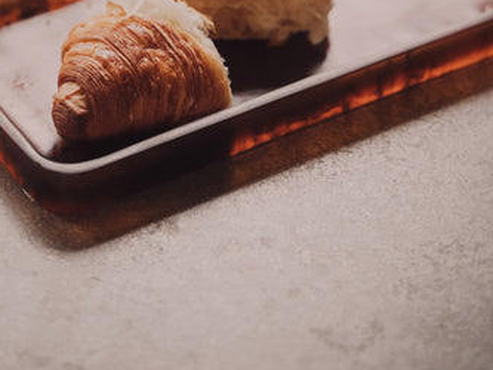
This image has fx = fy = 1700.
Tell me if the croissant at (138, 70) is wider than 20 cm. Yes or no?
no
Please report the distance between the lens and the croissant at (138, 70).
The camera is 0.740 m from the croissant at (138, 70).
